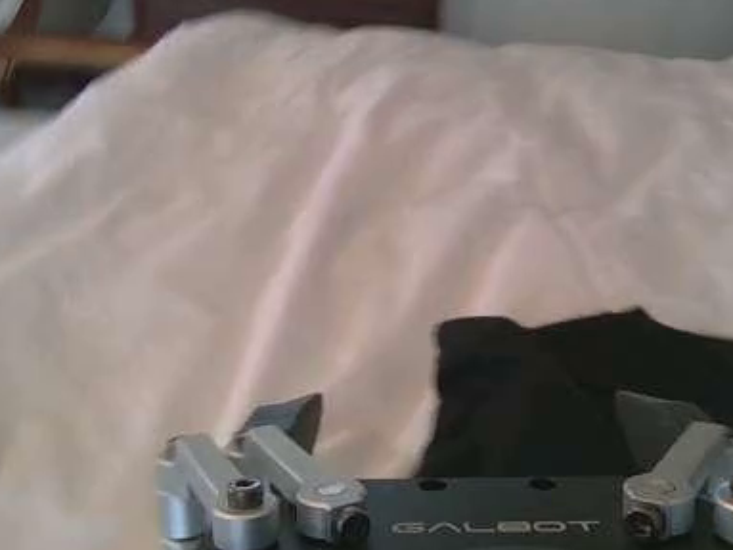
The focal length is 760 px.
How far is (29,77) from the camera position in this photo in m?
2.78

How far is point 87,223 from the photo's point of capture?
525mm

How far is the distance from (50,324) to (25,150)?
0.934 ft

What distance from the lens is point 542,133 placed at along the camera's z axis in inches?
31.18

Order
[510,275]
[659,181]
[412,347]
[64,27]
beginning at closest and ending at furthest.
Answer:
[412,347]
[510,275]
[659,181]
[64,27]

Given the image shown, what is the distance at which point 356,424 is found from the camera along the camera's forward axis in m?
0.35

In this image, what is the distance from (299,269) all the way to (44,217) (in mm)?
181

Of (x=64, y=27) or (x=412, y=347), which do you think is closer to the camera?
(x=412, y=347)

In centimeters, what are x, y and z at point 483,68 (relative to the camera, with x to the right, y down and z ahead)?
(17.7, -31.2, 111.5)

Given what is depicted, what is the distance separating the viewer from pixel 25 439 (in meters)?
0.34

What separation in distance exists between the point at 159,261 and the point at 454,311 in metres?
0.19

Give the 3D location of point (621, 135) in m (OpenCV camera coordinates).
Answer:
(0.289, -0.159, 0.829)

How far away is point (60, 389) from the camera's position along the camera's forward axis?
0.38 metres

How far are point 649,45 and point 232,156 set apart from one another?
313.0 cm

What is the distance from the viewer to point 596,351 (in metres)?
0.40

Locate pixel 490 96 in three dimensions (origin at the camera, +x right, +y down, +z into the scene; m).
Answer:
(0.156, -0.222, 0.921)

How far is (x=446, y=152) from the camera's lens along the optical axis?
72.0cm

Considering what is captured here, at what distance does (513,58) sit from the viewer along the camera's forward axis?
1.24 metres

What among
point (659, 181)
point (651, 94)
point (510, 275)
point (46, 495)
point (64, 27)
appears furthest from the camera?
point (64, 27)

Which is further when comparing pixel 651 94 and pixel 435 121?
pixel 651 94

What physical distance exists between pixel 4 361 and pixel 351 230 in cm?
24.4

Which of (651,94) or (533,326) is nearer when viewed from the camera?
(533,326)

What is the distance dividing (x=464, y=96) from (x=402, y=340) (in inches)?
21.85
